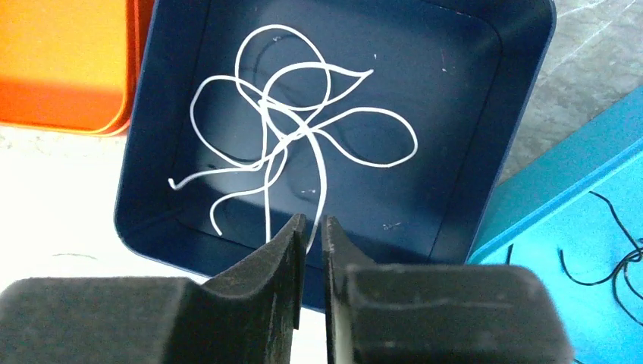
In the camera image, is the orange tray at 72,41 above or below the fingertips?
Above.
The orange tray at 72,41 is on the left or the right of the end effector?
Left.
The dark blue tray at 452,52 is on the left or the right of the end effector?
Right.
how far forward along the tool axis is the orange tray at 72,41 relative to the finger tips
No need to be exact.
Around 12 cm.
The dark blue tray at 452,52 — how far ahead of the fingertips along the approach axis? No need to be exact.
Around 11 cm.
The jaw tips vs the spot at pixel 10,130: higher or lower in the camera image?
Lower.
